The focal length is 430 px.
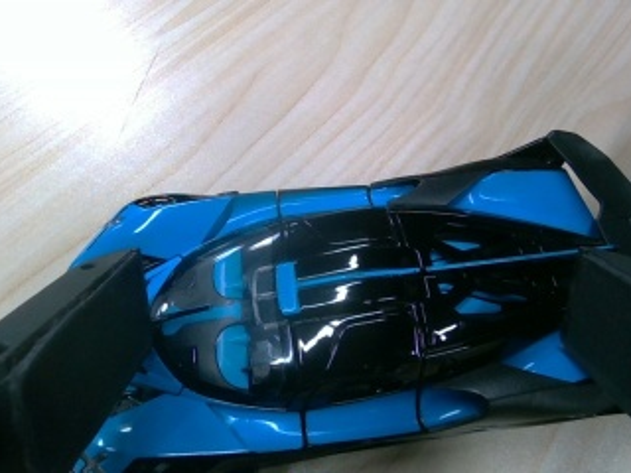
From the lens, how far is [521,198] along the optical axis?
10.8cm

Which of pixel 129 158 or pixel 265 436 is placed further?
pixel 129 158

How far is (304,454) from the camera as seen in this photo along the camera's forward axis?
85 mm

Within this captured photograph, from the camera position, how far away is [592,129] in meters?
0.158

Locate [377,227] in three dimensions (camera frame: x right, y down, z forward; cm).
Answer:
(1.4, -0.2, 9.7)

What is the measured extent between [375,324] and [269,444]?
1.24 inches

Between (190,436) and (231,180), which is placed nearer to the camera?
(190,436)

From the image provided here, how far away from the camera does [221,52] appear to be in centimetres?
17.0

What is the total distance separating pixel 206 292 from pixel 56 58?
132mm

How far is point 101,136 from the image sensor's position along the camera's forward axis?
14.9cm

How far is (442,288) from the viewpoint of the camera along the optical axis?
9.1 cm

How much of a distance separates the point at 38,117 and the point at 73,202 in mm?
42

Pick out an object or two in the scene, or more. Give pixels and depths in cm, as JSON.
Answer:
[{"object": "blue-and-black toy race car", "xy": [340, 326], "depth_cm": 8.6}, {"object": "desk", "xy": [310, 89], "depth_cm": 16.2}]

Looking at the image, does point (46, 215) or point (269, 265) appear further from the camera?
point (46, 215)

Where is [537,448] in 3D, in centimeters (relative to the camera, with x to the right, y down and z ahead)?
(5.6, 5.4, 10.8)

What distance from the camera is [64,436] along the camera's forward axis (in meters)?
0.060

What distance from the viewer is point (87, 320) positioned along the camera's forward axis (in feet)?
0.217

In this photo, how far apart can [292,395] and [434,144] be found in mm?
103
